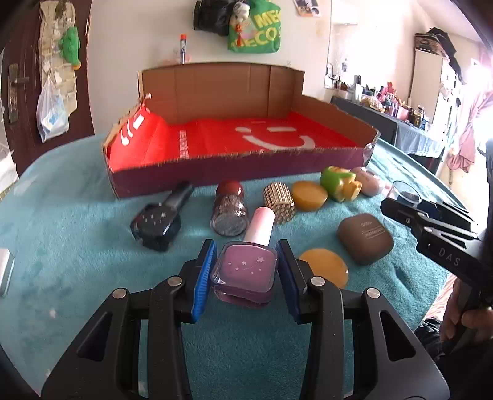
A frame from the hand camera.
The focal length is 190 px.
Prompt: is the lilac nail polish bottle thinner than 0.058 m across
True or false?
Response: True.

Prompt: Estimate how far from the lens the cardboard box seen at (x=187, y=93) is. (in m) A rough figure will do.
Response: 0.34 m.

